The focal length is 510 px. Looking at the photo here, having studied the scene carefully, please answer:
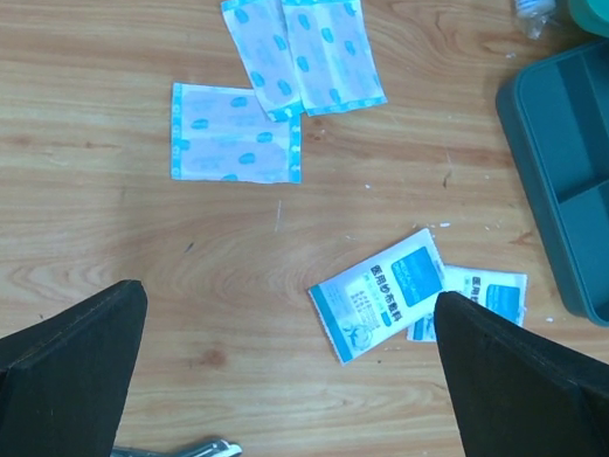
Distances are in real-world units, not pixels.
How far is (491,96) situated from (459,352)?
331mm

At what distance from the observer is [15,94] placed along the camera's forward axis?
0.299m

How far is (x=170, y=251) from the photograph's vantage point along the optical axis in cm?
32.5

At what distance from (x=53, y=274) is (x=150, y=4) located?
0.183 m

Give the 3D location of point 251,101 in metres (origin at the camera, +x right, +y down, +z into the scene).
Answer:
(-0.036, -0.087, 0.343)

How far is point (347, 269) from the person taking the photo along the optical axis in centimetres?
36.4

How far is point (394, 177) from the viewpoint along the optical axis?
37.8 cm

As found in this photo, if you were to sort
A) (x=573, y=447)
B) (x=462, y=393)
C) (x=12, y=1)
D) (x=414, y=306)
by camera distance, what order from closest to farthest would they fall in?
(x=573, y=447) → (x=462, y=393) → (x=12, y=1) → (x=414, y=306)

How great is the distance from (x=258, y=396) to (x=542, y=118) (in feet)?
1.033

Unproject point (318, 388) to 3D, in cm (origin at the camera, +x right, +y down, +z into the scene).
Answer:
(1.0, 11.3, 35.4)

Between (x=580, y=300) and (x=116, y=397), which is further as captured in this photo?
(x=580, y=300)

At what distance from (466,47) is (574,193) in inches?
5.80

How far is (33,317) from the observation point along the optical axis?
299 millimetres

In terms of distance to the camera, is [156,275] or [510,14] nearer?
[156,275]

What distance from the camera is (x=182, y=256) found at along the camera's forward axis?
32.8 cm

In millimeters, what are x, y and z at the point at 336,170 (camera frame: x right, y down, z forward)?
(22, -42, 363)

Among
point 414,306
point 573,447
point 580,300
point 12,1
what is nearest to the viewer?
point 573,447

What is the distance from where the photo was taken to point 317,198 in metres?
0.358

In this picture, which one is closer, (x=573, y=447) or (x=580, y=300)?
(x=573, y=447)

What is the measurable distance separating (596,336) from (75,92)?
0.448m

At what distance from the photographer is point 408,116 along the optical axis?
38.3cm

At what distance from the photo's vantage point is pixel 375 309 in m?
0.365

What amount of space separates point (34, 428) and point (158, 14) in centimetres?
30.2
